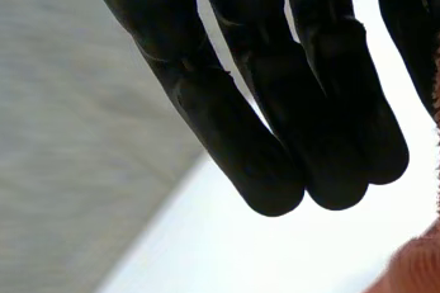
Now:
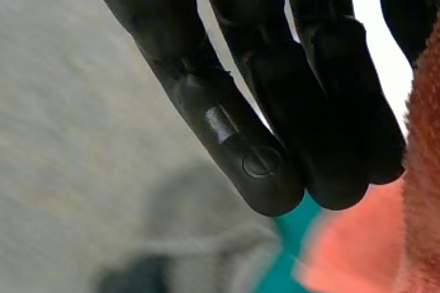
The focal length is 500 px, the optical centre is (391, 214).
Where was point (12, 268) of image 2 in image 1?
out of view
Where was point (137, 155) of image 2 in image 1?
out of view
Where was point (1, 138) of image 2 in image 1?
out of view
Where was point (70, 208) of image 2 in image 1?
out of view
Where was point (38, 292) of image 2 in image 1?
out of view
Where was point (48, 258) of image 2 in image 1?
out of view
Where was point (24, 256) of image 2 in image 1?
out of view
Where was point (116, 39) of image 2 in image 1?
out of view
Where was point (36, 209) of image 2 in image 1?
out of view
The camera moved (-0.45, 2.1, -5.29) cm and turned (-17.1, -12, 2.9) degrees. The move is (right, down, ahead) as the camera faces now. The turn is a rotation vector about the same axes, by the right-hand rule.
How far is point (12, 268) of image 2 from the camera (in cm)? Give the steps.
Match in image 1: out of view, so can't triangulate
Estimated depth ≈ 53.9 cm
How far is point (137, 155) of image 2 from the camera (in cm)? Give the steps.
Match in image 1: out of view, so can't triangulate
Estimated depth ≈ 58.3 cm
